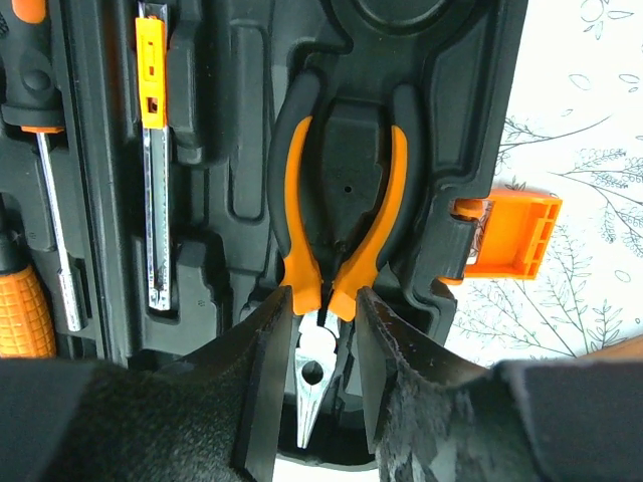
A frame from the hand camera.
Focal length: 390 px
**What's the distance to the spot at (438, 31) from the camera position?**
About 5.3 inches

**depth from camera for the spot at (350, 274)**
About 6.1 inches

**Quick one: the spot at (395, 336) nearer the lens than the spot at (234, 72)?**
Yes

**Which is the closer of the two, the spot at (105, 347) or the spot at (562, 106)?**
The spot at (562, 106)

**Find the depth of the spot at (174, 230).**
About 6.8 inches

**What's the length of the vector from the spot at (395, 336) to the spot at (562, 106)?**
About 4.7 inches

